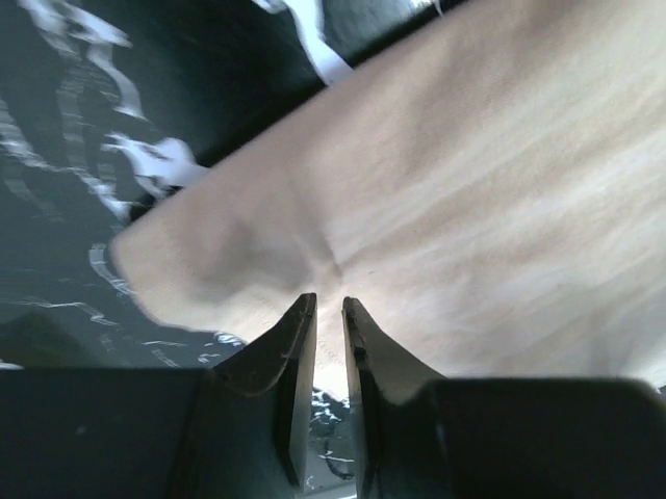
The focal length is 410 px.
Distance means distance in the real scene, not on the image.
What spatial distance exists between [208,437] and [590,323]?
0.770 feet

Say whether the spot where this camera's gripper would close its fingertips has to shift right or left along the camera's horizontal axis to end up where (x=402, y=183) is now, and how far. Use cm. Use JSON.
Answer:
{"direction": "right", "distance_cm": 2.5}

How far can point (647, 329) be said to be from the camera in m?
0.225

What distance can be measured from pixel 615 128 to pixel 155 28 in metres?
0.140

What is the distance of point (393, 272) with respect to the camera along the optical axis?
0.545ft

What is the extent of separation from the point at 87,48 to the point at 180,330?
113mm

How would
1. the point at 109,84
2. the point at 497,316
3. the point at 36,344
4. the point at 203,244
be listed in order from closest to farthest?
1. the point at 109,84
2. the point at 203,244
3. the point at 36,344
4. the point at 497,316

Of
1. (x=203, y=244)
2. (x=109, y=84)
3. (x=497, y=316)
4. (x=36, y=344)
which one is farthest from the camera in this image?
(x=497, y=316)

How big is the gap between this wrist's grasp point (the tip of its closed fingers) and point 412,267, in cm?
4.0

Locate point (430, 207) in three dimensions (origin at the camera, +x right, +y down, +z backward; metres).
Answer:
(0.034, -0.016, -0.145)

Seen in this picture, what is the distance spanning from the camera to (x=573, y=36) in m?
0.110

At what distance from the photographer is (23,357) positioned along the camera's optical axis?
173 mm

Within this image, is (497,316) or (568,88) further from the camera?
(497,316)

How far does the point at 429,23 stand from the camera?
4.07 inches

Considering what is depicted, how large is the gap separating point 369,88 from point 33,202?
108 mm

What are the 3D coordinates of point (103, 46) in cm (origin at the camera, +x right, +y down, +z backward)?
(-5.6, -5.1, -9.8)

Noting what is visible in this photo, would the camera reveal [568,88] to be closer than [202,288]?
Yes

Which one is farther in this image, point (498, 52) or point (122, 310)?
point (122, 310)

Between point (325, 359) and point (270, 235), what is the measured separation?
85 mm

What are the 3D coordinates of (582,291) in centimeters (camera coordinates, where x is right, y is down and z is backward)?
(11.8, 1.8, -19.2)

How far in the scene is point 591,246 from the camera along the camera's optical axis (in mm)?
170

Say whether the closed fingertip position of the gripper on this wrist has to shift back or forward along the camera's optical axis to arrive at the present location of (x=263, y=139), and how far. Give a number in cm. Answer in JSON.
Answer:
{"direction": "back", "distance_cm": 3.0}

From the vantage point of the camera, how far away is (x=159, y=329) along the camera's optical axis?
172 millimetres

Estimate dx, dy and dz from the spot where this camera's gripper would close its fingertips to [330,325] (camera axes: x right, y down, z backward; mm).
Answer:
(0, 14, -35)

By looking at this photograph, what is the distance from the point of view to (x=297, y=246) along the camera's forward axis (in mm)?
150

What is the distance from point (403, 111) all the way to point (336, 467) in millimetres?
280

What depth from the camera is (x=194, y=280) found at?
6.09 inches
